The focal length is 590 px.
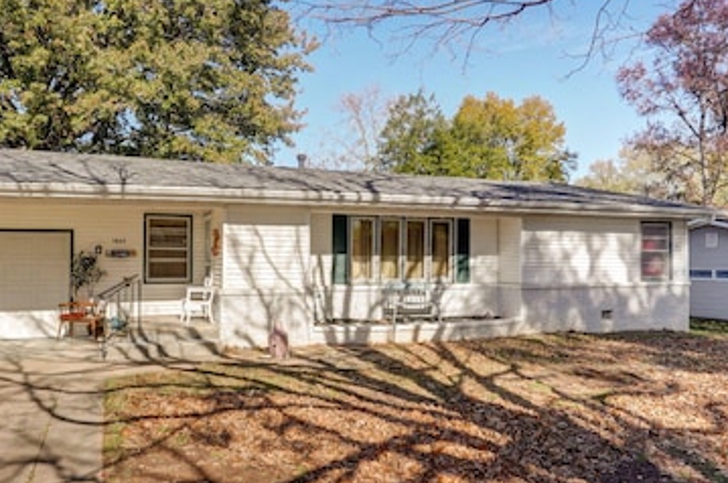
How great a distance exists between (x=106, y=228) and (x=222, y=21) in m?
8.73

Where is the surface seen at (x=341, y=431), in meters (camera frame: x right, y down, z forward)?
(-0.25, 1.89, 5.84)

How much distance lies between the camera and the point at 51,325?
10488 millimetres

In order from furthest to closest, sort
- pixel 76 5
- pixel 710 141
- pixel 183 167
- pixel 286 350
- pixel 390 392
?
1. pixel 710 141
2. pixel 76 5
3. pixel 183 167
4. pixel 286 350
5. pixel 390 392

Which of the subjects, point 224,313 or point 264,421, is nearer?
point 264,421

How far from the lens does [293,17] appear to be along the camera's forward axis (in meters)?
4.66

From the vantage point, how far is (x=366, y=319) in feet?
40.4

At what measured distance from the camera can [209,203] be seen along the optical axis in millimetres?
9929

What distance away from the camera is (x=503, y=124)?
3376 cm

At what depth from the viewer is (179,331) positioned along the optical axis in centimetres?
1041

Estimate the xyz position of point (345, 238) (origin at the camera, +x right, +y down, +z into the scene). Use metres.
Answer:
(-0.43, -0.06, 12.20)

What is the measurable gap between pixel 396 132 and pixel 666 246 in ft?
63.8

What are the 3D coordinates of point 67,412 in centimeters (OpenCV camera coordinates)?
(-317, 183, 598)

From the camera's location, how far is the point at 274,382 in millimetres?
7761

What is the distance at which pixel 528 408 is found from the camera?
7003mm

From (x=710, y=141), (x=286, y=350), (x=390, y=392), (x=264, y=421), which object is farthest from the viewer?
(x=710, y=141)

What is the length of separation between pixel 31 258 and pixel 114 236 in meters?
1.53

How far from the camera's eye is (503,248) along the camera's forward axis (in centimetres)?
1346

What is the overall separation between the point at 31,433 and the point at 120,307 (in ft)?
19.3

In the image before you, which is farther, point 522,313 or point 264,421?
point 522,313

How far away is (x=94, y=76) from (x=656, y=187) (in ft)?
105

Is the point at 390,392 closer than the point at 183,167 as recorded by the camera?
Yes

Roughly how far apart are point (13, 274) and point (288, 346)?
17.3ft
